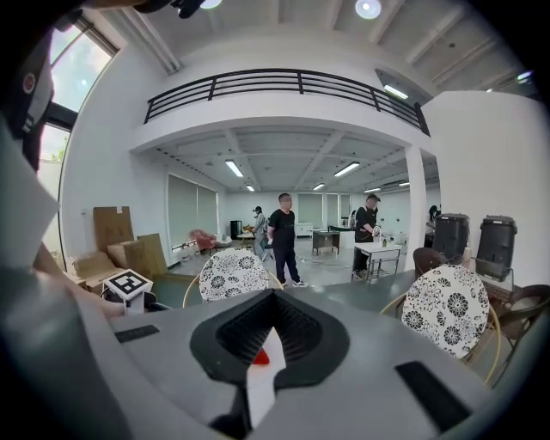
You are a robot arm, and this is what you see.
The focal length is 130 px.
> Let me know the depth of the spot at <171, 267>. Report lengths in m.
~2.630m
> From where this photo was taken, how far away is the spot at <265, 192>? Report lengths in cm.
~531.7cm
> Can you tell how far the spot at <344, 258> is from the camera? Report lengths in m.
~3.245m
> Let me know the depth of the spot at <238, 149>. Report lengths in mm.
~2370mm
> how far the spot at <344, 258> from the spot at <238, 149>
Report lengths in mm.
~3701mm
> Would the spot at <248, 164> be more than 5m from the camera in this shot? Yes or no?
No
